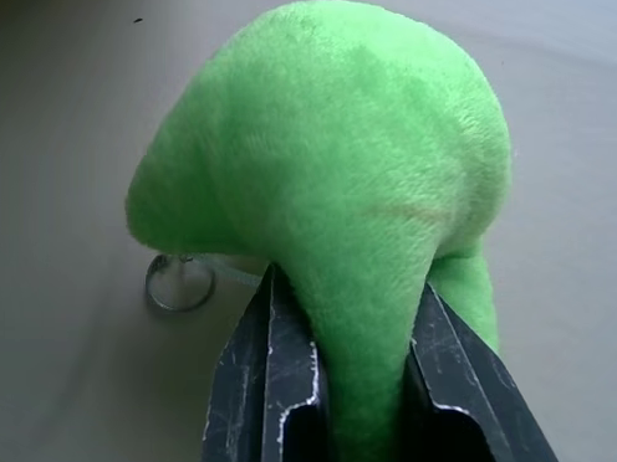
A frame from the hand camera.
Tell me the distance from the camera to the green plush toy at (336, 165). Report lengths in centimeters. 6.8 centimeters
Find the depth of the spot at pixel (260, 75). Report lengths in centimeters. 7.9 centimeters
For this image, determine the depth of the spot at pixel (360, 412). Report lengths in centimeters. 6.4 centimeters
